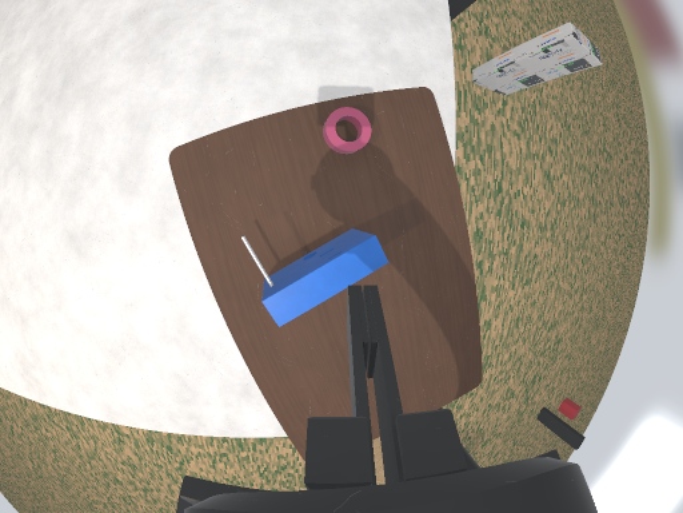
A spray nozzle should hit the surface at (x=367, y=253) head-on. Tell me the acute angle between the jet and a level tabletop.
Around 90 deg.

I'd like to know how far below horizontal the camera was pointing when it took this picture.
Around 73 deg.

